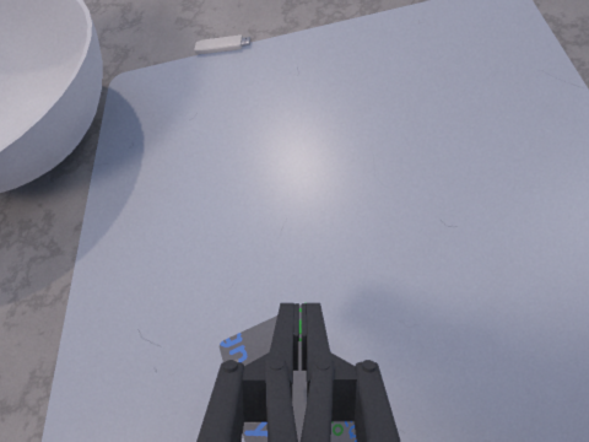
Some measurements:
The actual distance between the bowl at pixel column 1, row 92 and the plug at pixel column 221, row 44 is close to 0.191 metres.
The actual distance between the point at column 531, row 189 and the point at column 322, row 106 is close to 0.142 metres.
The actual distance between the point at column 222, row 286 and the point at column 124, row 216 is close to 0.091 metres.
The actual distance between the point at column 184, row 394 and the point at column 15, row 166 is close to 0.167 metres.
